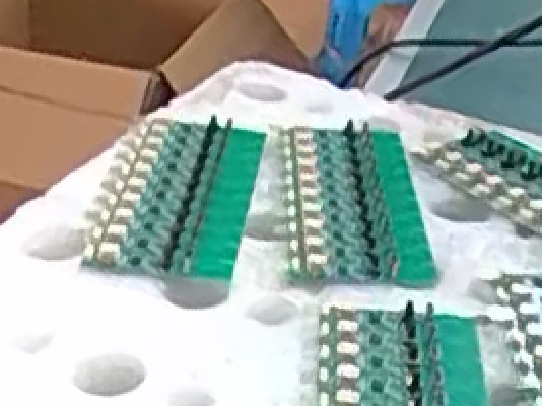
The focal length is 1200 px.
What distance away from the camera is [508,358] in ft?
1.510

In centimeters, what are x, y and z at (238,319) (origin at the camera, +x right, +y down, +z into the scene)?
(-1.3, 4.6, 47.9)

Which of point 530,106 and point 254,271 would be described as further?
point 530,106

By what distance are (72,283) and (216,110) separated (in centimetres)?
17.5

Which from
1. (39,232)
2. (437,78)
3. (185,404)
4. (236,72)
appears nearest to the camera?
(185,404)

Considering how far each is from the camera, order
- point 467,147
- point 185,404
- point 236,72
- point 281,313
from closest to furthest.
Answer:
point 185,404
point 281,313
point 467,147
point 236,72

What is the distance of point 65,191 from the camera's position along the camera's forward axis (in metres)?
0.554

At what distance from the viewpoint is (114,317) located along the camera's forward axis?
1.570ft

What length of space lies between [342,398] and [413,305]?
6.8 cm

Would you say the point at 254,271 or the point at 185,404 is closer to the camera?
the point at 185,404

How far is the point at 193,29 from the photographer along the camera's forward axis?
1.915m

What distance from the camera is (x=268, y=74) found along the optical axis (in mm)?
677

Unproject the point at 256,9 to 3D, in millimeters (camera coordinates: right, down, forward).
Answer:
(-24, -327, 2012)

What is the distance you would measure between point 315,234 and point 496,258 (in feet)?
0.267

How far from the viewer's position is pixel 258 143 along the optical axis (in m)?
0.609

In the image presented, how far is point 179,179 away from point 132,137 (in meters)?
0.040

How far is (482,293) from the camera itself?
1.617ft

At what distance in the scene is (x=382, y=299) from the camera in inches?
19.37

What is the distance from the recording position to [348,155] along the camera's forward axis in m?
0.596

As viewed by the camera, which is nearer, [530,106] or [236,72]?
[236,72]

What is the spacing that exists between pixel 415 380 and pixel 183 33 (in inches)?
60.09

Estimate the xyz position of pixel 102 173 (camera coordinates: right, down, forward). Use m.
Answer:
(-0.078, -0.014, 0.566)

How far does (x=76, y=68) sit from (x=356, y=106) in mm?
1058
